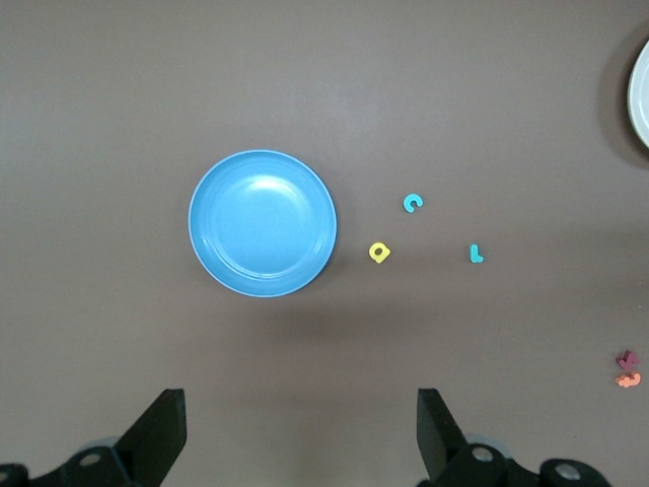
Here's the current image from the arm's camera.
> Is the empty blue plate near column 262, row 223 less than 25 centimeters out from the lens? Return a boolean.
False
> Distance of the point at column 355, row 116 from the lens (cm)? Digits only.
52
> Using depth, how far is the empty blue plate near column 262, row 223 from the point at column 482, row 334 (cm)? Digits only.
35
